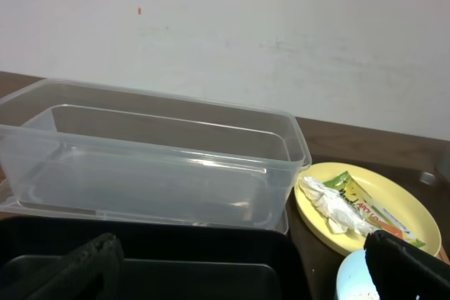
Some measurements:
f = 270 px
Prompt: What left-right shift would put the TCP in line with the plate at (396, 199), in millimeters? Answer in a sentence.
Response: It comes to 224 mm to the right.

Prompt: What left-right shift would put the TCP in line with the black tray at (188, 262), in millimeters? Answer in a sentence.
Response: It comes to 52 mm to the left.

Prompt: What left-right shift would put the TCP in line with the white tissue, in millimeters? Answer in a sentence.
Response: It comes to 121 mm to the right.

Prompt: Work out whether, in its camera frame, the gripper shifts up or down to point straight at the black tray. Answer in a sentence.
Response: Move down in the image.

Prompt: How far in front of the tool tip does the black tray sit along the approach axis, ignoring sideways offset, in millimeters? Tell me briefly.
Response: Roughly 118 mm ahead of the tips.

